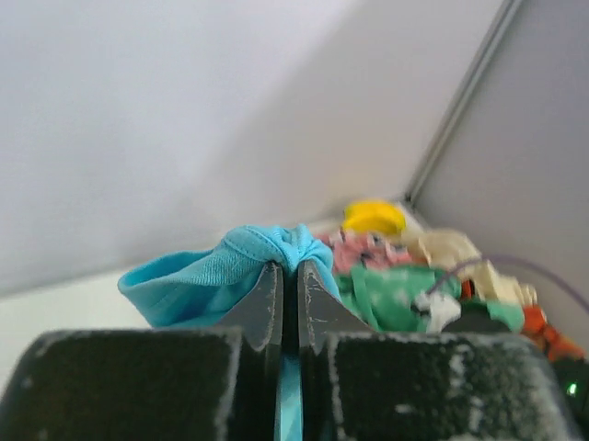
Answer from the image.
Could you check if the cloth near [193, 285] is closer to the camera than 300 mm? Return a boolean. true
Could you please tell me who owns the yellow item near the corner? I'm sorry, but the photo can't show who owns it.
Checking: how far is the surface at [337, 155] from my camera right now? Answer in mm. 782
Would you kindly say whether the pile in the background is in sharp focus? No, it's rather blurry.
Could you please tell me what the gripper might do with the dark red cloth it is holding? The cloth in the gripper is actually light blue or turquoise, not dark red, and its next use isn't shown.
